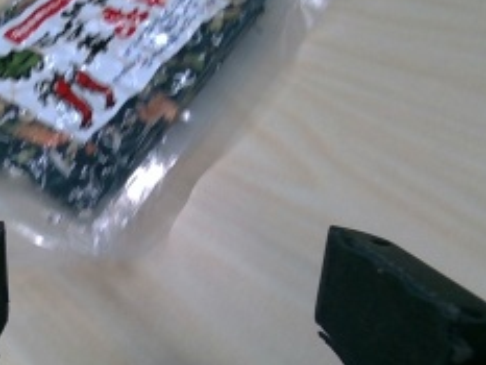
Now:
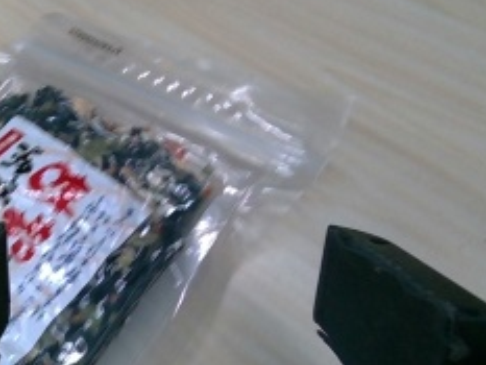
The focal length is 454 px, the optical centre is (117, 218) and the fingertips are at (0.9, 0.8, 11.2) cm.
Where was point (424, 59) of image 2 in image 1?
out of view
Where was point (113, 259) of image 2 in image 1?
[206, 25]
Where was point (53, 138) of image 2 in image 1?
out of view
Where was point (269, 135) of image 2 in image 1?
out of view
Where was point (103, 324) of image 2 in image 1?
[205, 63]
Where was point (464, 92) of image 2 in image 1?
out of view
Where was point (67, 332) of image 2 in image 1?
[175, 72]
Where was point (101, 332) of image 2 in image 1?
[204, 67]
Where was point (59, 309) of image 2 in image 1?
[166, 59]
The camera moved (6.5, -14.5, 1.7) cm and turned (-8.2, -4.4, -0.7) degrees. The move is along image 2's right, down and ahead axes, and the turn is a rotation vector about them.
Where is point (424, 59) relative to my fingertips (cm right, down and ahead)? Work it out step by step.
Same point in image 1: out of view, so can't triangulate
Depth ≈ 21.2 cm
Right of the camera ≈ 14.5 cm
Down from the camera ≈ -7.5 cm
Offset = (right, down, depth) - fingertips = (14.5, -7.5, 21.2) - (0.9, 0.8, 11.2) = (13.6, -8.3, 10.0) cm
Between the fingers? no
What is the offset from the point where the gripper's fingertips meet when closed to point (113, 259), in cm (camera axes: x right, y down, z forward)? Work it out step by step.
Same point in image 1: (206, 25)
Lens distortion: small
With the camera's turn undone = (206, 25) rotated by (8.2, 4.4, 0.7) degrees = (254, -61)
Shift in y = -61 - 259 = -320 px
Pixels from centre = -61 - 218 = -279 px
Depth = (focal length * move down - pixels from centre * move ahead) / shift = (454 * (-14.5) - (-279) * 1.7) / (-320) = (-6583 - (-474.3)) / (-320) = -6108.7 / (-320) = 19.1 cm
Right of the camera = (x - centre x) * depth / focal length = (113 - 117) * 19.1 / 454 = -0.2 cm
Down from the camera = (y - centre y) * depth / focal length = (259 - 218) * 19.1 / 454 = 1.7 cm
Offset = (right, down, depth) - fingertips = (-0.2, 1.7, 19.1) - (0.9, 0.8, 11.2) = (-1.1, 0.9, 7.9) cm
Between the fingers? no
